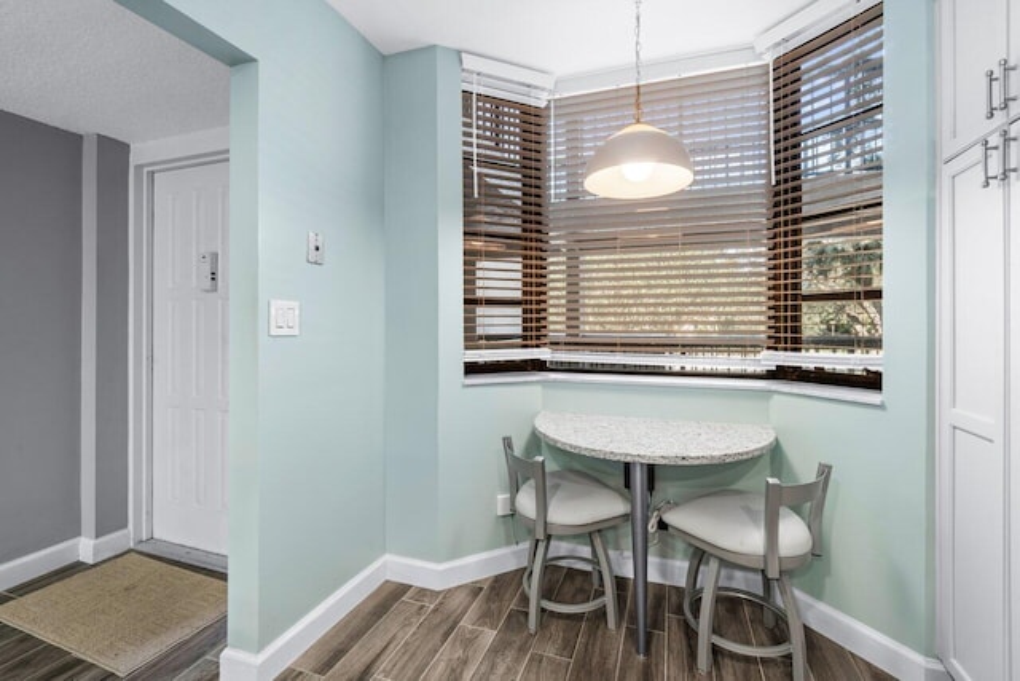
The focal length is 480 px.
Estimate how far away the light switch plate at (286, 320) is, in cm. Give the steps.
Edge pixels: (284, 299), (284, 336)
Real size ≈ 13.3 cm
Size in pixels = 336 - 299 = 37 px
Distance = focal length × real size / size in pixels = 480 × 13.3 / 37 = 172.5 cm
